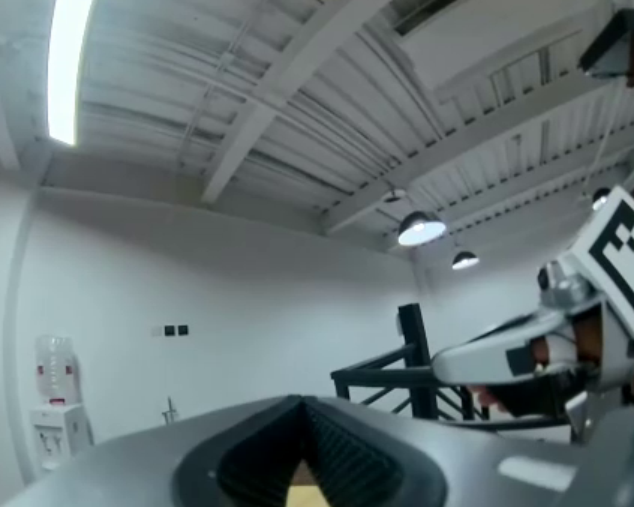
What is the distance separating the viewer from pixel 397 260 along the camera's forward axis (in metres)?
5.118

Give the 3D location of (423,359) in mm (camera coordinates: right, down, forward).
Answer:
(884, 829, 1628)

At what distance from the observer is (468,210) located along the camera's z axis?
12.049 ft

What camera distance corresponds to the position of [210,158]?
2.008 m

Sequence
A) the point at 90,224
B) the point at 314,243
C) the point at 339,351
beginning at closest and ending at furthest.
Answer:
1. the point at 90,224
2. the point at 339,351
3. the point at 314,243

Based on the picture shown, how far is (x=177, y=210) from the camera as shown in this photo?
1.966 metres

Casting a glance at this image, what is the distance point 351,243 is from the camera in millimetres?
3895

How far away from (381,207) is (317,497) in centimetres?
366.5

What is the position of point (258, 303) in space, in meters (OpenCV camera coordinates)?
(-0.608, 0.516, 2.248)

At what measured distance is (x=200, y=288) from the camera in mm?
1879

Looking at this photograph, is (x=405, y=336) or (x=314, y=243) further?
(x=314, y=243)

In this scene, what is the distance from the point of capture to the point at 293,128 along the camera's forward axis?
1.954 metres

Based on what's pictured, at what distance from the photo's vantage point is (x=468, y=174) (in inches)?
119.07

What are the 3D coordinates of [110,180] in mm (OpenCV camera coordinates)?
(-1791, -727, 1536)

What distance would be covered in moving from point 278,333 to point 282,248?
1.038m

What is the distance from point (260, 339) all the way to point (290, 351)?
0.398 meters

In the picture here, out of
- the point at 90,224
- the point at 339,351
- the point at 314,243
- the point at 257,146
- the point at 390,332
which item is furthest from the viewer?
the point at 390,332

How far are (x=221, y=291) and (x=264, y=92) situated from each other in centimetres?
168.0

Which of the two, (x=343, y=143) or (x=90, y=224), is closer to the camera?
(x=90, y=224)

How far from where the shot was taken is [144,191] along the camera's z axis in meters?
1.743

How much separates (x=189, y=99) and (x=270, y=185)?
4.265ft

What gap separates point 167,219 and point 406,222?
7.571ft

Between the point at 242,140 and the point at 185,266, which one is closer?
the point at 242,140
